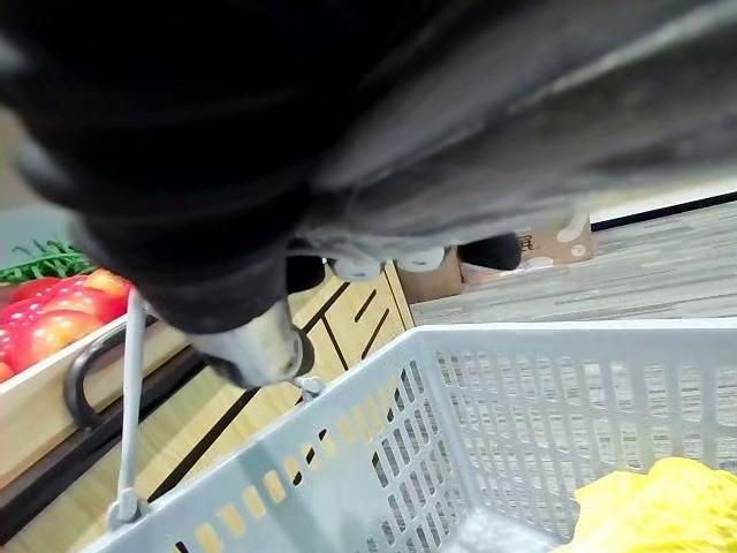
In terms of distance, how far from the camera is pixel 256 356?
0.300 feet

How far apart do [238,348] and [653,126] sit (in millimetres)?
87

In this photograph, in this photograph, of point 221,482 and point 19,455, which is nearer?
point 221,482

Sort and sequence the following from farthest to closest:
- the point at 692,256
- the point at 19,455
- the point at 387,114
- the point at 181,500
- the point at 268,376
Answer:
the point at 692,256, the point at 19,455, the point at 181,500, the point at 268,376, the point at 387,114

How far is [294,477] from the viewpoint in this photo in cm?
24.1

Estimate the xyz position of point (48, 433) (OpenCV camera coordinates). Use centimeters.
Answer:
(-29.4, 13.7, 32.8)

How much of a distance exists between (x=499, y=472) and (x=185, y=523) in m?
0.26

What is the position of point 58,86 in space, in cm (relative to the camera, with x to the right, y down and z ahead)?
(-3.6, -2.4, 4.1)

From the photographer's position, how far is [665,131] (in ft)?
0.14

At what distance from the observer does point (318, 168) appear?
61 millimetres

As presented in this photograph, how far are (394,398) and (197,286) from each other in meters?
0.27

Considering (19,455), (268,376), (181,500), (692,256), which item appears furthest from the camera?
(692,256)

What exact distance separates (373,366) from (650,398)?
19.2cm

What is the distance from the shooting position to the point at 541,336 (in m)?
0.26

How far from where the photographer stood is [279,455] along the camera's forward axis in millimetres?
239

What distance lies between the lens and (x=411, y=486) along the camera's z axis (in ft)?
1.00

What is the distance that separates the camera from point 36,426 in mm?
321

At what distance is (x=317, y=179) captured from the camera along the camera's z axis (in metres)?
0.06

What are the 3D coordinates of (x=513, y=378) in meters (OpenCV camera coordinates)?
(0.126, 0.073, 0.287)

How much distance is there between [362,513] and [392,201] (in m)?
0.28

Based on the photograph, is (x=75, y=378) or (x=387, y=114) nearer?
(x=387, y=114)

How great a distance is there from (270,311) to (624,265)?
64.40 inches

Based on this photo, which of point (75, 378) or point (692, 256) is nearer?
point (75, 378)
